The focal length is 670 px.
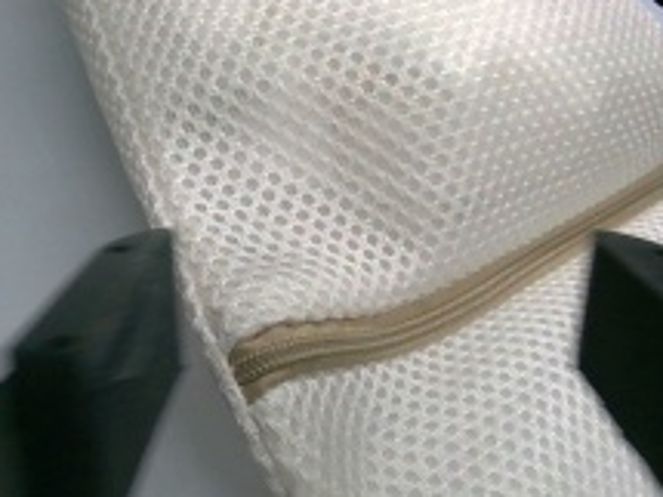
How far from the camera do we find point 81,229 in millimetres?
173

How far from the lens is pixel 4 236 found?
0.162 m

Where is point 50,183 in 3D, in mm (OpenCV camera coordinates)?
(-76, -17, 179)

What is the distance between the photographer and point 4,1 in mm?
219

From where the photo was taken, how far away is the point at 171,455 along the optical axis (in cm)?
14.5

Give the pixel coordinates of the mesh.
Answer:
(405, 152)

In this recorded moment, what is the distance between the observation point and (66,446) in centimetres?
6.5

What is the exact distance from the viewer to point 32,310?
0.153 m

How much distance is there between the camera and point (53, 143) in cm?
18.8

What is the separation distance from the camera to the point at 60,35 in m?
0.219
